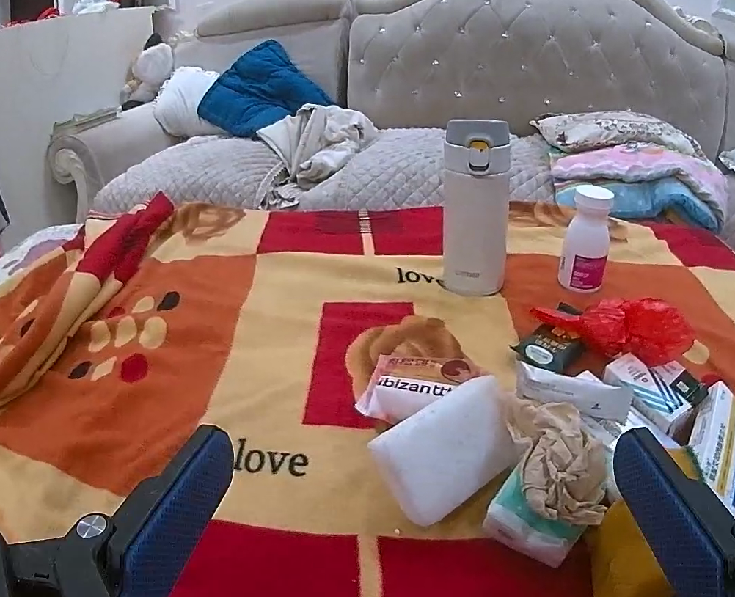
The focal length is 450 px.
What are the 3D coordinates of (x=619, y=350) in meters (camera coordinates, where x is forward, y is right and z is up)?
(0.309, 0.193, -0.040)

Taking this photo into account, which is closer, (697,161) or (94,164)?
(697,161)

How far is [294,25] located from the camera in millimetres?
1575

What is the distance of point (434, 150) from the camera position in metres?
1.206

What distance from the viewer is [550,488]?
19.9cm

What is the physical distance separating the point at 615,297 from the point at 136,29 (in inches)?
84.90

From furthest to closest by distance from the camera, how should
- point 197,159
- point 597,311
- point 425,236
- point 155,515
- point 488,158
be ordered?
point 197,159
point 425,236
point 488,158
point 597,311
point 155,515

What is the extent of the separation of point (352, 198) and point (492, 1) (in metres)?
0.918

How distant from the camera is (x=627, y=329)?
0.301m

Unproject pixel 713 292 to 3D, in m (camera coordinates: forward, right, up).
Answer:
(0.407, 0.393, 0.009)

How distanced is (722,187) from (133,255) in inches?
50.08

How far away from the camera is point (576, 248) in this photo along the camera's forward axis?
0.413 metres

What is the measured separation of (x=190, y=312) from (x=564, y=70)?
144.0 centimetres

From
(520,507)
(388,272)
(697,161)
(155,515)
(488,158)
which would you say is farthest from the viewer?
(697,161)

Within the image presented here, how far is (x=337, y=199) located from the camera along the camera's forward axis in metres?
1.138

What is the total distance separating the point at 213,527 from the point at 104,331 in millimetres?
264

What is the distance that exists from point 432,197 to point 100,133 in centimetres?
122.7

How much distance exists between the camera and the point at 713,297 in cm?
40.1

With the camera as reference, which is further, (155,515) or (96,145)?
(96,145)

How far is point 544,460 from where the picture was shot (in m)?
0.211

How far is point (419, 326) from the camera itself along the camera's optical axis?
40.4cm

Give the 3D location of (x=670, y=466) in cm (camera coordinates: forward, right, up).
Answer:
(7.9, 6.6, -3.8)

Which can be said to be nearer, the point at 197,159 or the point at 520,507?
the point at 520,507
